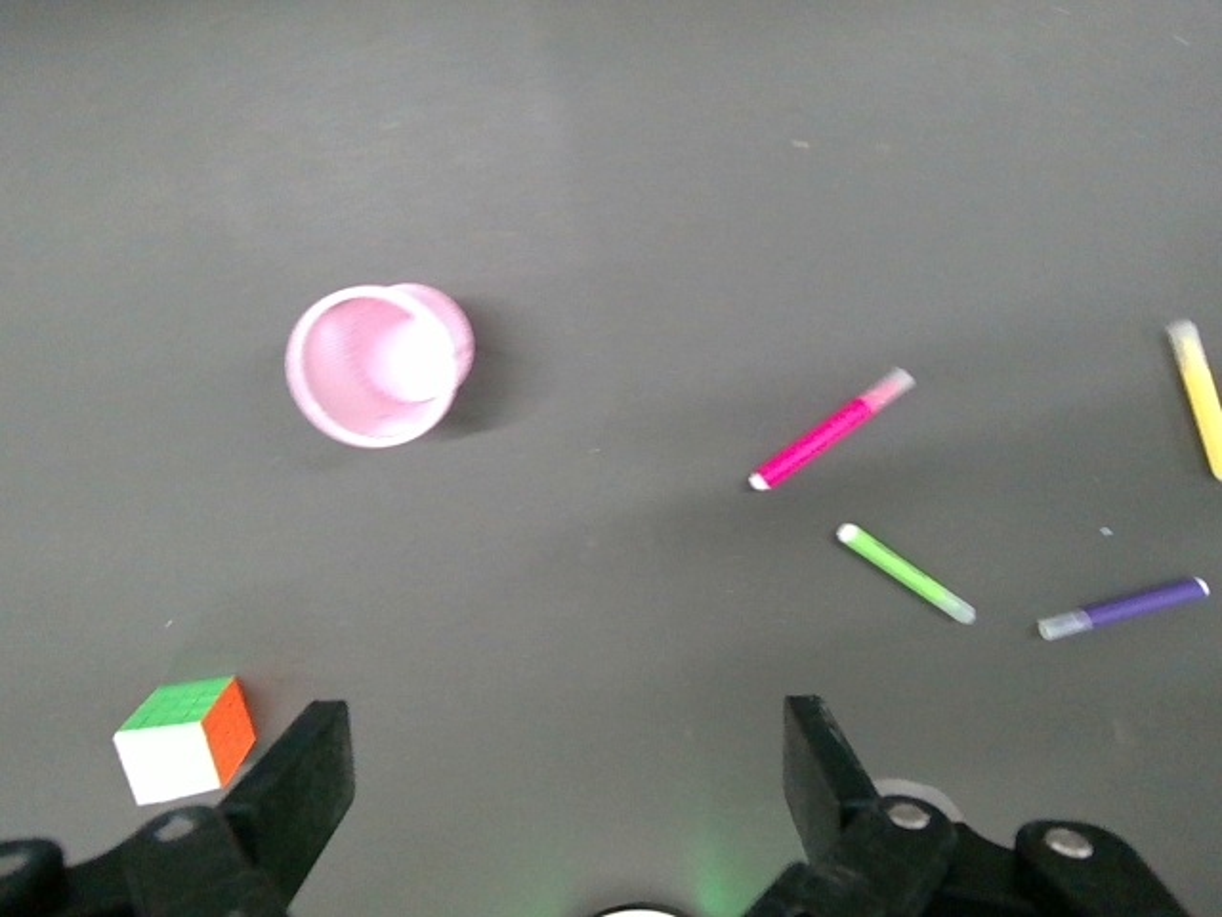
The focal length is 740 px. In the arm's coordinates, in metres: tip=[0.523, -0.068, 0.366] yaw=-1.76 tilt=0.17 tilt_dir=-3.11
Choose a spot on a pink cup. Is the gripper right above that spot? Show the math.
Pink cup: pixel (379, 354)
Going straight down, the gripper lands at: (580, 420)
Gap right in the picture ≈ -0.135 m
Gap up in the picture ≈ 0.052 m
Picture right, in the arm's axes = (cos(yaw), sin(yaw)) = (cos(-1.76), sin(-1.76)) = (-0.188, -0.982)
Picture up, in the arm's axes = (-sin(yaw), cos(yaw)) = (0.982, -0.188)
Move = gap right × picture right + gap up × picture up = -0.135 × (-0.188, -0.982) + 0.052 × (0.982, -0.188) = (0.076, 0.123) m
Goal = tip + move = (0.523, -0.068) + (0.076, 0.123) = (0.599, 0.055) m
Length of the move = √(0.076² + 0.123²) = 0.145 m
Lined up (within 0.02 m)? 0.145 ≥ 0.02, so no
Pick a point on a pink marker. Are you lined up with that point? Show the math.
Pink marker: pixel (898, 381)
Going straight down, the gripper lands at: (580, 420)
Gap right in the picture ≈ 0.230 m
Gap up in the picture ≈ 0.022 m
Picture right, in the arm's axes = (cos(yaw), sin(yaw)) = (cos(-1.76), sin(-1.76)) = (-0.188, -0.982)
Picture up, in the arm's axes = (-sin(yaw), cos(yaw)) = (0.982, -0.188)
Move = gap right × picture right + gap up × picture up = 0.230 × (-0.188, -0.982) + 0.022 × (0.982, -0.188) = (-0.022, -0.230) m
Goal = tip + move = (0.523, -0.068) + (-0.022, -0.230) = (0.501, -0.298) m
Length of the move = √((-0.022)² + (-0.230)²) = 0.231 m
Lined up (within 0.02 m)? 0.231 ≥ 0.02, so no
